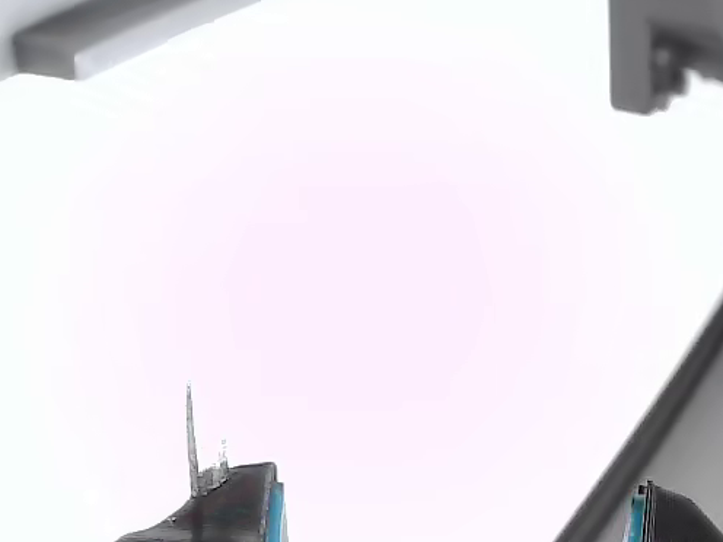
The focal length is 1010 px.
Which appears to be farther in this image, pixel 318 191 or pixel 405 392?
pixel 405 392

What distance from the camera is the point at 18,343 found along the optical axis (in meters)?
0.244

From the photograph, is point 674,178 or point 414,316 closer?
point 414,316

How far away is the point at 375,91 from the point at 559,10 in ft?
0.519

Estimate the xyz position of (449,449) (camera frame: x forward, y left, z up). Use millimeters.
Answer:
(479, -42, -86)

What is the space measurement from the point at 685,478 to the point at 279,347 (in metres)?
0.576

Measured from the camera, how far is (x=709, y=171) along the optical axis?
752 mm

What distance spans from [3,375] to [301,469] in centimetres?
15.9

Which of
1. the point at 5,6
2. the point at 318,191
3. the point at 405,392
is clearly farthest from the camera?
the point at 405,392

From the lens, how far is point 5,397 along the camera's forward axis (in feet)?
0.800

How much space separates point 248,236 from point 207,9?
12.7cm

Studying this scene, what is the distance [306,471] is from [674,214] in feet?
1.373

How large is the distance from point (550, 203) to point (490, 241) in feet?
0.206

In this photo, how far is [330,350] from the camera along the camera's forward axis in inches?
14.90

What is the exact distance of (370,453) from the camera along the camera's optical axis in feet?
1.371

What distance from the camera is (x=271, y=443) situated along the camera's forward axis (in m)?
0.357

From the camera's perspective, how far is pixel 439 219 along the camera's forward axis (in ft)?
1.401

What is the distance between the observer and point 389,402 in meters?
0.423

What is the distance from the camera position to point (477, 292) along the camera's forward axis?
1.537ft

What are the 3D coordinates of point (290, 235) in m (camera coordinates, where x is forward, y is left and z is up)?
(0.341, 0.024, 0.012)

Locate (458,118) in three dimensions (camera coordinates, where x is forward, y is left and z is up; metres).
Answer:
(0.422, -0.041, 0.065)

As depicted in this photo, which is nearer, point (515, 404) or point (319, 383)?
point (319, 383)

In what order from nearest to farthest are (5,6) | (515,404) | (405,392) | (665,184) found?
(5,6)
(405,392)
(515,404)
(665,184)
